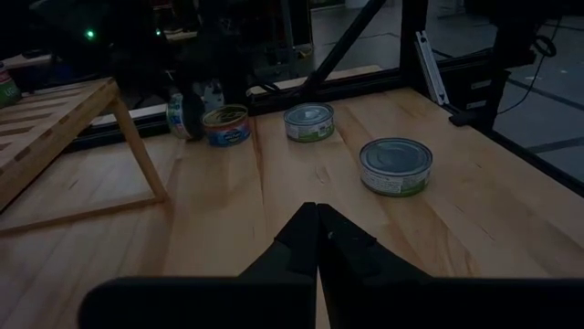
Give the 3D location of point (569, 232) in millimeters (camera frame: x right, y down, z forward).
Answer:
(257, 61, 273)

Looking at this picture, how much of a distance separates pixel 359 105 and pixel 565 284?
1.862ft

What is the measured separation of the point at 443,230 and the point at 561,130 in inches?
87.56

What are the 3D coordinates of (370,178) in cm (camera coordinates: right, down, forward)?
(9.2, 1.4, 35.4)

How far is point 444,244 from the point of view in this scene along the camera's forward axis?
0.282 meters

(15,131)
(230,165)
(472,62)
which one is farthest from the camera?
(472,62)

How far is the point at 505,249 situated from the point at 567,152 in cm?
196.3

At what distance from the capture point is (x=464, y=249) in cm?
27.5

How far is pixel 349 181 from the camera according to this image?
38.4cm

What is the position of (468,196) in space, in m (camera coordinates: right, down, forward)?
(0.196, 0.033, 0.330)

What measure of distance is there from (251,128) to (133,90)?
0.722 ft

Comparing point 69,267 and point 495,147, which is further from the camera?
point 495,147

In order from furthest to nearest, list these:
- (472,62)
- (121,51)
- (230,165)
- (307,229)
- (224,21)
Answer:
1. (472,62)
2. (224,21)
3. (230,165)
4. (121,51)
5. (307,229)

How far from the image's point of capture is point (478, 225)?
11.60 inches

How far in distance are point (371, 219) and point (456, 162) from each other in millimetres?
157

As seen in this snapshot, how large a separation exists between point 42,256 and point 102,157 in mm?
238

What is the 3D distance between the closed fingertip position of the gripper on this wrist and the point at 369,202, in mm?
249

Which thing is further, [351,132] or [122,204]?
[351,132]

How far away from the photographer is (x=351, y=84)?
619mm

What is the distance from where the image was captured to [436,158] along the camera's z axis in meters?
0.400

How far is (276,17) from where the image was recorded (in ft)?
10.168

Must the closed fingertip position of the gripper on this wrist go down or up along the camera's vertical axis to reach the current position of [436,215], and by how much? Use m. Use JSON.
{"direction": "down", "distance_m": 0.032}

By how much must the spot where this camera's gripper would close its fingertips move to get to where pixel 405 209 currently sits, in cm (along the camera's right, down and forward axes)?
(11.3, 2.8, 21.7)

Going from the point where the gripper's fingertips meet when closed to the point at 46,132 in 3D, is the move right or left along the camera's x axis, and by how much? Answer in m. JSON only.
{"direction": "left", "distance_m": 0.191}

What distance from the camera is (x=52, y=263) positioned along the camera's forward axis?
332 mm

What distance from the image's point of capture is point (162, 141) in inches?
22.19

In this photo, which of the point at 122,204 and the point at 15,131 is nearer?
the point at 15,131
